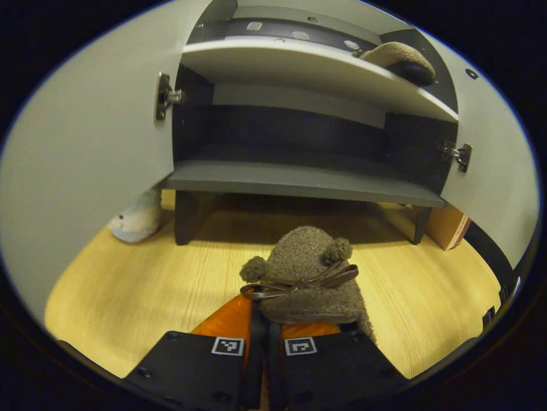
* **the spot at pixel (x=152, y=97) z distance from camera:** 112 millimetres.
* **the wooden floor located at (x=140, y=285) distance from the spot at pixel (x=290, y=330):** 199 millimetres.
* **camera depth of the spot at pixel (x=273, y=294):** 113 millimetres.
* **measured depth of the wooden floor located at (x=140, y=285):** 165 millimetres.
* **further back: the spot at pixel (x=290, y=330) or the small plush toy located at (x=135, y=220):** The small plush toy located at (x=135, y=220).
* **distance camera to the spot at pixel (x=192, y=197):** 236 millimetres.
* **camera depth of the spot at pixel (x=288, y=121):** 425 millimetres.
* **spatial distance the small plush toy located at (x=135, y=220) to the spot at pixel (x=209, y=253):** 124 millimetres.
